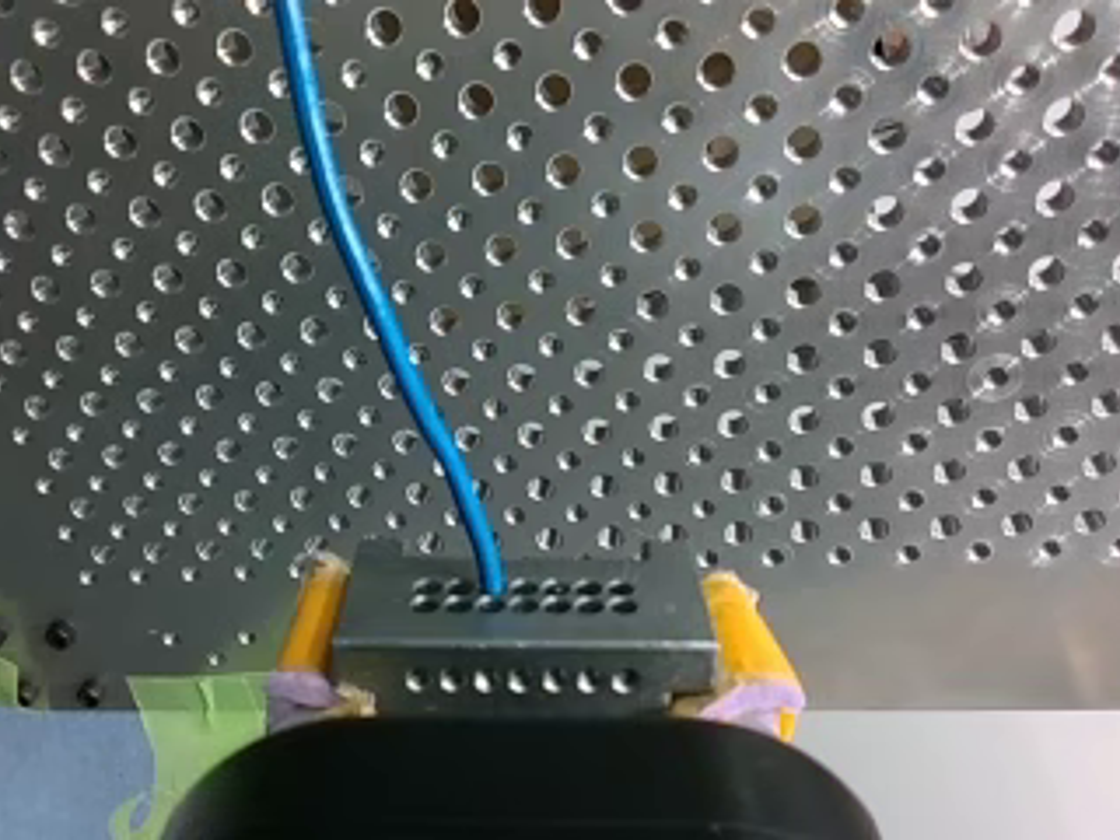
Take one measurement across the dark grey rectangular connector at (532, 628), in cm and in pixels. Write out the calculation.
Real span ≈ 3.9 cm
Endpoints: (341, 628), (708, 628)
Apparent span = 708 - 341 = 367 px
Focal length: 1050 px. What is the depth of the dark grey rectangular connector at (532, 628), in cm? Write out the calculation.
Distance = focal length · real span / apparent span = 1050 · 3.9 / 367 = 11.2 cm
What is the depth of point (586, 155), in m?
0.273
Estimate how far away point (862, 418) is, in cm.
30.4
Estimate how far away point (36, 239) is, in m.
0.310
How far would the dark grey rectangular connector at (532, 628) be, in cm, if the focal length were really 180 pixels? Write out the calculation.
Distance = focal length · real span / apparent span = 180 · 3.9 / 367 = 1.9 cm
